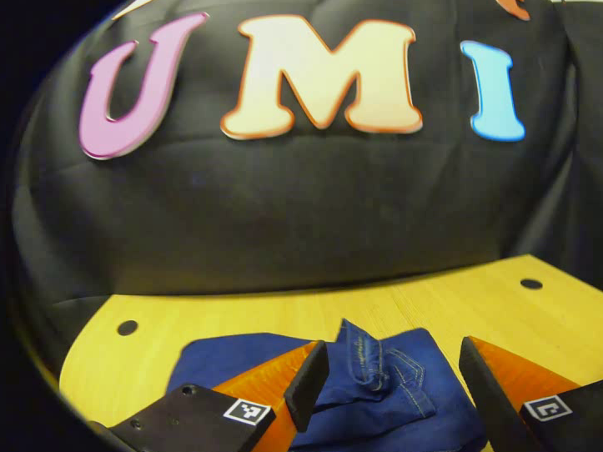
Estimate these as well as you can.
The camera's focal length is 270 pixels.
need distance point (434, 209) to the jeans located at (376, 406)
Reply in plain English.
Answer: Straight line: 423mm.
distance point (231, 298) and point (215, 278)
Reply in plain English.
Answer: I'd say 54mm.
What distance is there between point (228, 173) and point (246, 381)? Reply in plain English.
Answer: Looks like 389mm.
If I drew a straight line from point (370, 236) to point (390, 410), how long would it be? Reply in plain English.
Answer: I'd say 353mm.
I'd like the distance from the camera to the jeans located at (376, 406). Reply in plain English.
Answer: I'd estimate 197mm.
